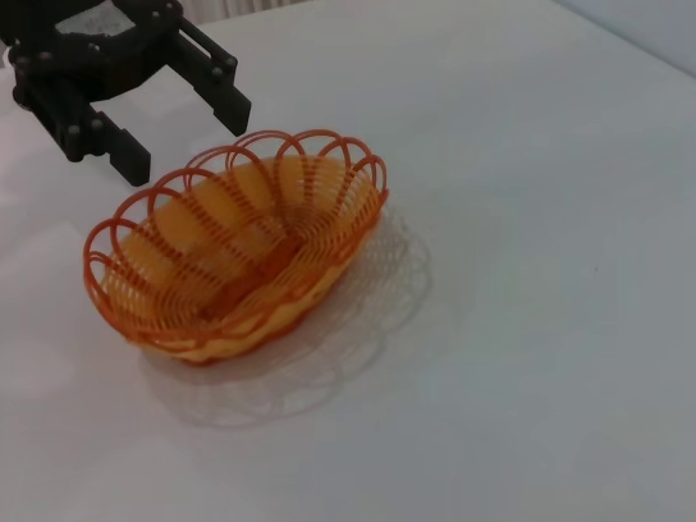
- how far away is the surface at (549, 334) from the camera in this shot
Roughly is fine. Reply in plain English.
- 36 cm or so.
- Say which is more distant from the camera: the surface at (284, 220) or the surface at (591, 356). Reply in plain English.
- That would be the surface at (284, 220).
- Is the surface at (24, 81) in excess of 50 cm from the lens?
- no
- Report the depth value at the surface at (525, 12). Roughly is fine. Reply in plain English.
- Depth: 68 cm.
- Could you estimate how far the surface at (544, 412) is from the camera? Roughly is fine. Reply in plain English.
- 33 cm or so.
